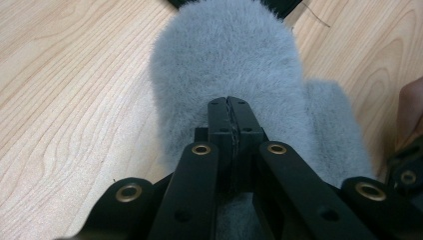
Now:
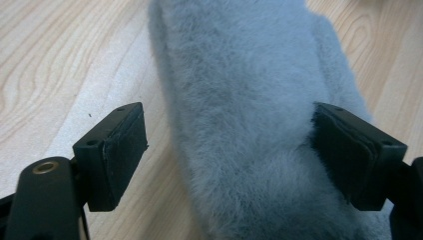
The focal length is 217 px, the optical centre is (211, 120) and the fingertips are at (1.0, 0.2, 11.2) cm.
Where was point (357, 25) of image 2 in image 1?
[374, 79]
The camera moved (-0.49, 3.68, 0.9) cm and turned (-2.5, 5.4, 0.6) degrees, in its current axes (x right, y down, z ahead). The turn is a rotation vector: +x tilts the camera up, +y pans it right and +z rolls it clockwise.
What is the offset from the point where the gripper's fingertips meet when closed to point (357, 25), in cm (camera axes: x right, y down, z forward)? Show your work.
Match in image 1: (374, 79)
Lens distortion: small
Without the rotation = (374, 79) rotated by (2.5, -5.4, -0.6) degrees = (345, 70)
Shift in y = 70 - 25 = 45 px
Pixels from centre = 70 - 120 = -50 px
Depth = (focal length × move down - pixels from centre × move ahead) / shift = (217 × 3.68 - (-50) × 0.9) / 45 = (798.56 - (-45)) / 45 = 843.56 / 45 = 18.7 cm
Right of the camera ≈ 12.7 cm
Down from the camera ≈ -8.3 cm
From the fingertips = (right, down, depth) - fingertips = (12.7, -8.3, 18.7) - (1.0, 0.2, 11.2) = (11.7, -8.5, 7.5) cm
Would the fingertips close on that exact spot? no
